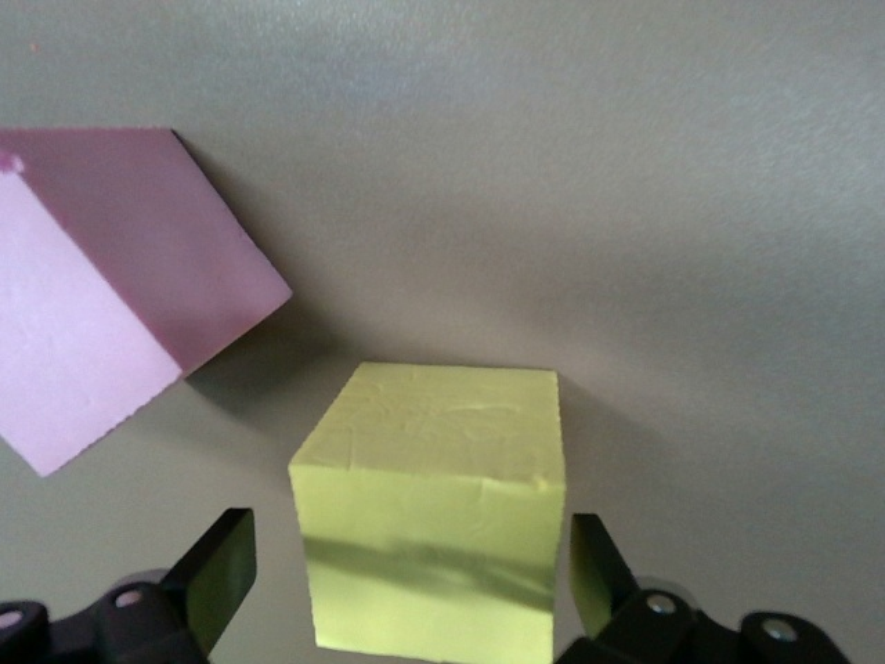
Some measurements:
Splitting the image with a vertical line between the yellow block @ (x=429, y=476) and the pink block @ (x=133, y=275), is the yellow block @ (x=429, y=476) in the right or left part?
right
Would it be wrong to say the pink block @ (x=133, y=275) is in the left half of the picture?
no
